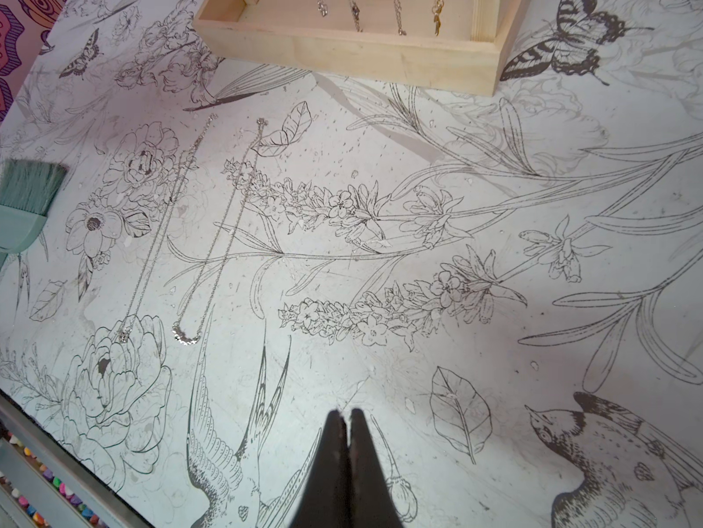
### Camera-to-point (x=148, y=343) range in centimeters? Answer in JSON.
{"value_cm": 26.5}

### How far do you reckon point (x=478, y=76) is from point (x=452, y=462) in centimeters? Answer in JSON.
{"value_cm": 23.8}

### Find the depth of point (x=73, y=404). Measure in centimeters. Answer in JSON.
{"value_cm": 27.4}

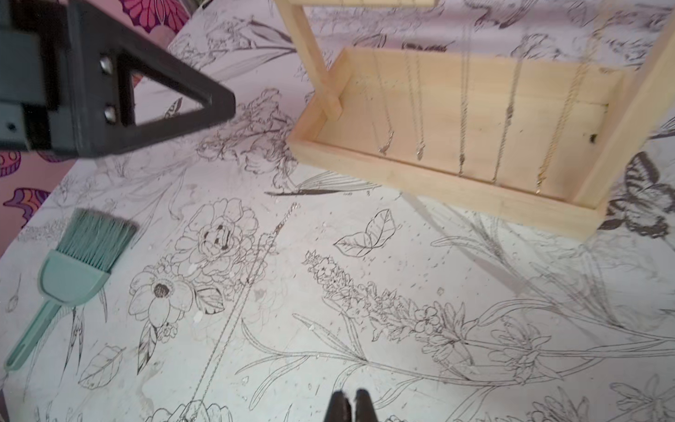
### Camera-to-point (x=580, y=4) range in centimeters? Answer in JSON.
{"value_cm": 37.7}

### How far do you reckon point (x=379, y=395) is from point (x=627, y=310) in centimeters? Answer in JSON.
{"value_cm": 19.6}

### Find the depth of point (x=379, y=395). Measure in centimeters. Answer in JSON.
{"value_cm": 24.4}

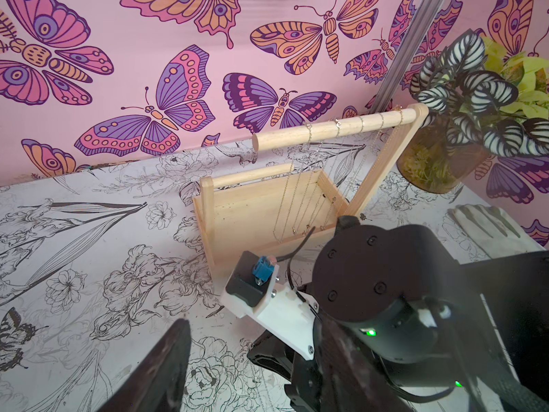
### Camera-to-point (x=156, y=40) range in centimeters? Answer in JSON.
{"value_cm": 41.3}

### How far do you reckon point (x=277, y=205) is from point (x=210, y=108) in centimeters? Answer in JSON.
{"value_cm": 28.2}

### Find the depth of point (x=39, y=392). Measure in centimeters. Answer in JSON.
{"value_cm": 26.0}

